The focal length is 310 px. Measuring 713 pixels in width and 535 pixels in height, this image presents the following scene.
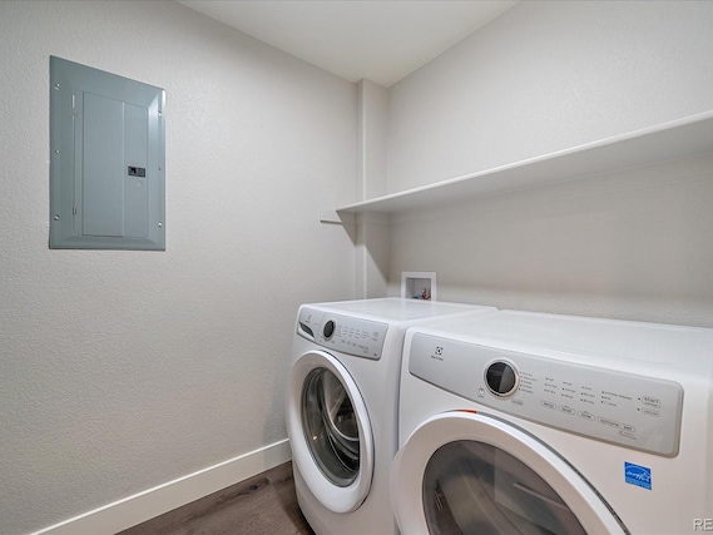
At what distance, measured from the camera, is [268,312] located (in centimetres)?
168

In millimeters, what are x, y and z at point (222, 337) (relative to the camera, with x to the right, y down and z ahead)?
(-645, 340, 1540)

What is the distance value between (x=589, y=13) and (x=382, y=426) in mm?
1683

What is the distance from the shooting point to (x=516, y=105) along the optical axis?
4.53 ft

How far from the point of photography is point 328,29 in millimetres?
1554

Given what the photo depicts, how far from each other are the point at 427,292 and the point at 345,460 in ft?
3.20

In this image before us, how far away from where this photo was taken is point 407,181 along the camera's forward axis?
1931 mm

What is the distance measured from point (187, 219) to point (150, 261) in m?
0.23

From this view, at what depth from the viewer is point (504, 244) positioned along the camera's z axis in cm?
142

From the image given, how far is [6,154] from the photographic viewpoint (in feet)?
3.71

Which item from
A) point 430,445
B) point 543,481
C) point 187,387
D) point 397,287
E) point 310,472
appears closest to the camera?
point 543,481

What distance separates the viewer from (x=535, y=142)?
1310 millimetres

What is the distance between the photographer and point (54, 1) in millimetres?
1202

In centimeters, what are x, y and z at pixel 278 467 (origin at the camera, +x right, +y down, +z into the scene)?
(-41, 107, 168)

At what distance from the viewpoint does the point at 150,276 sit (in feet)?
4.52

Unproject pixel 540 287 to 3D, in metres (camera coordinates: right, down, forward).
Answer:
(0.80, 0.09, 1.29)

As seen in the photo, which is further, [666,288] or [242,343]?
[242,343]

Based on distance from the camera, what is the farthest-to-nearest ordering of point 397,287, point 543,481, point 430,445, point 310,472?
point 397,287, point 310,472, point 430,445, point 543,481

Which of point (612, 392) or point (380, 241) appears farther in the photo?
point (380, 241)

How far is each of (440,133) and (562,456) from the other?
5.33 ft

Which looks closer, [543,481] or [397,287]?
[543,481]

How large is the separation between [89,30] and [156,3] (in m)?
0.31

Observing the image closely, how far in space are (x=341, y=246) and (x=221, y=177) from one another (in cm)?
76
